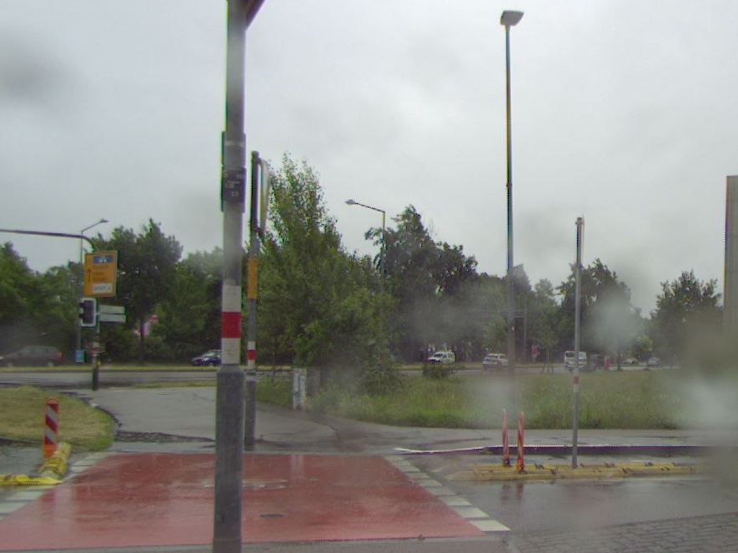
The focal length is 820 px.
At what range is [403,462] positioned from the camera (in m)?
16.3

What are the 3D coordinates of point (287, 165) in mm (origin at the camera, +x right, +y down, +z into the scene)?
(-2071, -2822, 22826)

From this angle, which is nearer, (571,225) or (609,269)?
(571,225)

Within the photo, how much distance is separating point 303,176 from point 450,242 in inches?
1264

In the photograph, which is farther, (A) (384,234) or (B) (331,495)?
(A) (384,234)

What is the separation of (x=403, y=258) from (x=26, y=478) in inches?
1726

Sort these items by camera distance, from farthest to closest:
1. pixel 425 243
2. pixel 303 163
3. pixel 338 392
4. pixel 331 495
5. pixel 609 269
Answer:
pixel 609 269, pixel 425 243, pixel 303 163, pixel 331 495, pixel 338 392

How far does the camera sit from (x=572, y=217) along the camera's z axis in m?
10.5

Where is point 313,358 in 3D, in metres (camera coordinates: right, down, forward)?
(-1.37, 2.08, 21.92)

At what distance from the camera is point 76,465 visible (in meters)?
11.1

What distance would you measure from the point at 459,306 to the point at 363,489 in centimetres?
3107

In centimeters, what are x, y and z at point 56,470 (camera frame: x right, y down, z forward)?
(-343, 210, 974)

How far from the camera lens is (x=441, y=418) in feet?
52.3

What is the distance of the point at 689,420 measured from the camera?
15.6 meters

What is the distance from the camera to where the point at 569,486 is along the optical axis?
10.3m

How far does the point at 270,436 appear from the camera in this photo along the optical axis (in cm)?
499

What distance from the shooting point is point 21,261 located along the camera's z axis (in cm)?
5891

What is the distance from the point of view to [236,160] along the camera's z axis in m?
5.14

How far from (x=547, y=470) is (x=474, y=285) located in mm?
43769

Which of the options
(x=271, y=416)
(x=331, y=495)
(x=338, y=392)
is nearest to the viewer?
(x=271, y=416)

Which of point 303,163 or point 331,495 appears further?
point 303,163

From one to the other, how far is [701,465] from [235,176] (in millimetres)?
7927

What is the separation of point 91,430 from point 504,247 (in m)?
8.34
